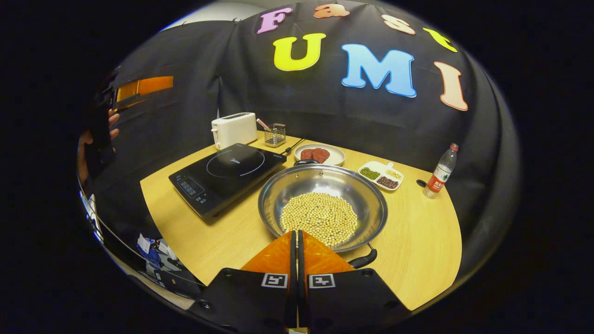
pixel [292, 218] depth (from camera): 31 centimeters
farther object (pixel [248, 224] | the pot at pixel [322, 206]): the pot at pixel [322, 206]
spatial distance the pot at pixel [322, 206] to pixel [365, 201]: 11 centimeters
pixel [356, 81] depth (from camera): 54 centimeters
